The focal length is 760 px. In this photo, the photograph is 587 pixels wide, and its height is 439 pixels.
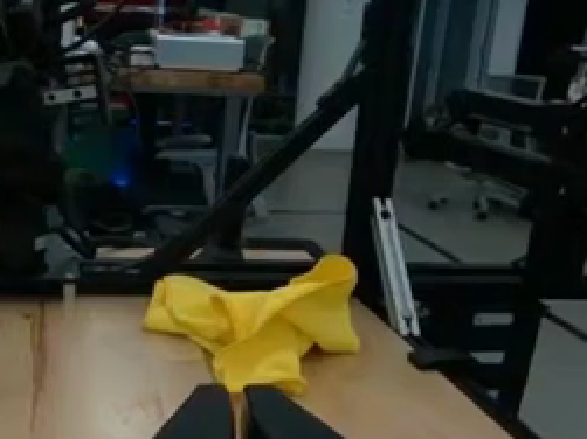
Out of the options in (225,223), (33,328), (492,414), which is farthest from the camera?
(225,223)

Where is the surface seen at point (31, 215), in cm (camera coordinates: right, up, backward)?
(-25.8, 0.4, -72.1)

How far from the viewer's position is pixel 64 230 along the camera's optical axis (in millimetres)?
778

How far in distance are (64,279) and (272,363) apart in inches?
10.92

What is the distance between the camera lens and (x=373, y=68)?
0.801 m

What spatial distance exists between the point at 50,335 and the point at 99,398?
13.2 centimetres

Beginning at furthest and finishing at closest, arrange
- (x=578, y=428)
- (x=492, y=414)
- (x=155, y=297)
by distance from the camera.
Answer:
(x=578, y=428) → (x=155, y=297) → (x=492, y=414)

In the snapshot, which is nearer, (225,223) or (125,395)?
(125,395)

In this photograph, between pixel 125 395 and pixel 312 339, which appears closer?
pixel 125 395

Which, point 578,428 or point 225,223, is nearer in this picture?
point 225,223

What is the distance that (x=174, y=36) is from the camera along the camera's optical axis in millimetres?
2863

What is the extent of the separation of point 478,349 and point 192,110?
269.9 cm

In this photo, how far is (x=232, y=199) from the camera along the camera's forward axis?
815 mm

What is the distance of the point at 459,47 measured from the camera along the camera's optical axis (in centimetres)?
544.6

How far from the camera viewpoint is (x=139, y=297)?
0.769m

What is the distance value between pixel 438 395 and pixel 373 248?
9.24 inches

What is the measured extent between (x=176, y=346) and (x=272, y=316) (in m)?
0.099

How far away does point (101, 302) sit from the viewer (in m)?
0.739

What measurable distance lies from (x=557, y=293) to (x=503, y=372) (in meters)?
0.106

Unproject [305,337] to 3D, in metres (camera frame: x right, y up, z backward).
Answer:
(0.008, -0.100, -0.642)

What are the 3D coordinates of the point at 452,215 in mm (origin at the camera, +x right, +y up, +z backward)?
(888, 7, -4568)

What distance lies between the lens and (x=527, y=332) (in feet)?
2.868

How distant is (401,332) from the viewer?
0.747 meters
